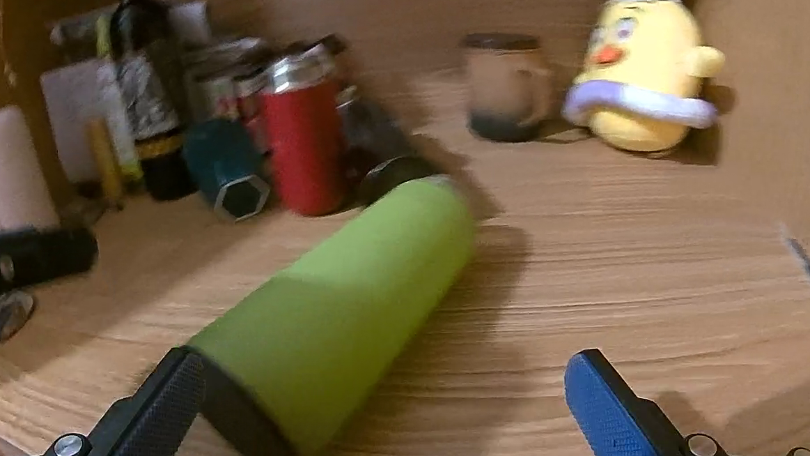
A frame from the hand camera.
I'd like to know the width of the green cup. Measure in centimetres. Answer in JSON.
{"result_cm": 6.2}
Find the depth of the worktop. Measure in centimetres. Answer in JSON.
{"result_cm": 24.9}
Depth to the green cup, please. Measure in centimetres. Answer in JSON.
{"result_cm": 16.7}
